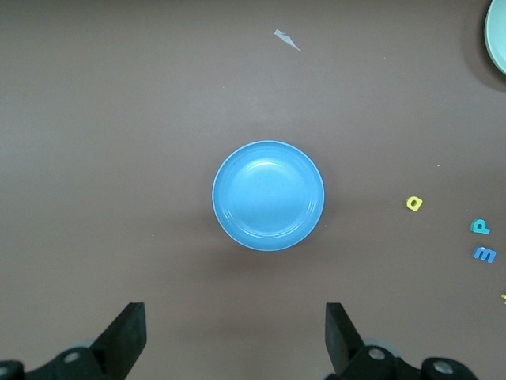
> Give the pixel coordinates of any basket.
I can't find the basket in this picture.
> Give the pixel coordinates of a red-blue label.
I don't see any red-blue label in this image.
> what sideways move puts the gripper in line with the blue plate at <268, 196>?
Right 1.3 inches
